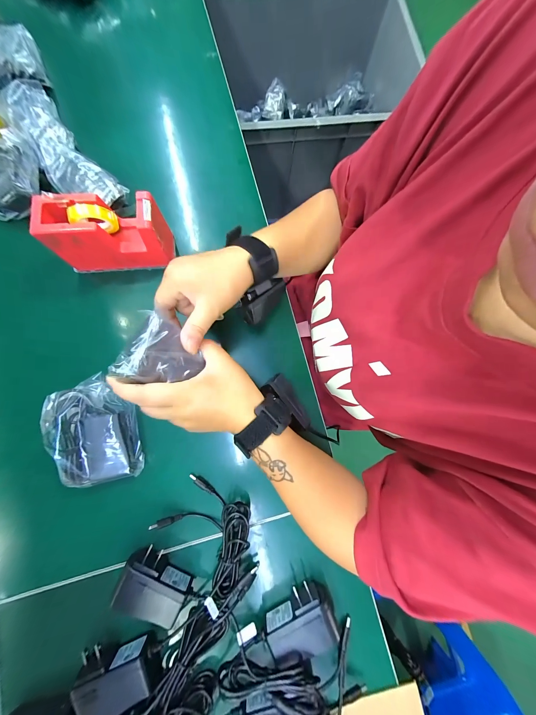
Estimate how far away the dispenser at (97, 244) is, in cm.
29.1
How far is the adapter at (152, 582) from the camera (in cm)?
24.8
